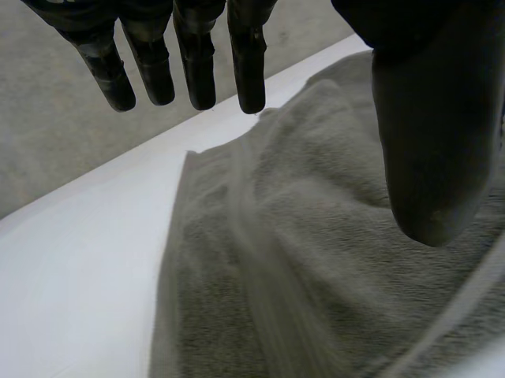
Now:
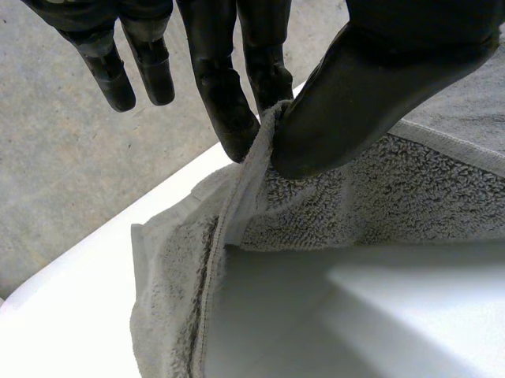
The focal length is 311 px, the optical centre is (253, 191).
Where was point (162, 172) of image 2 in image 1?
[148, 131]
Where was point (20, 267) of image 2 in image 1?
[5, 201]
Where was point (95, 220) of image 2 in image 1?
[80, 168]
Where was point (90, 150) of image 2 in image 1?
[81, 100]
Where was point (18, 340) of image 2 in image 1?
[2, 262]
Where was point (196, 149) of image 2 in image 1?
[183, 113]
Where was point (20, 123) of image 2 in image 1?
[15, 64]
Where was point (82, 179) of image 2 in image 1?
[71, 127]
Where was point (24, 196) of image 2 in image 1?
[14, 135]
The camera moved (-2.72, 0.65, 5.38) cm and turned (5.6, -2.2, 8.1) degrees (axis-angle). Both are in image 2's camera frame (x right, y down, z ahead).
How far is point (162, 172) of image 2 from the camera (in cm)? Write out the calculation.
Same point in image 1: (148, 131)
Lens distortion: small
With the camera's turn undone = (148, 131) rotated by (-5.6, 2.2, -8.1) degrees = (157, 177)
Disparity in x = 157 - 162 = -5 px, too small to triangulate
Depth: about 66.9 cm
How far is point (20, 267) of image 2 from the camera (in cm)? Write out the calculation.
Same point in image 1: (5, 201)
Lens distortion: small
With the camera's turn undone = (5, 201) rotated by (-5.6, 2.2, -8.1) degrees = (27, 264)
Disparity in x = 27 - 20 = 7 px, too small to triangulate
Depth: about 58.9 cm
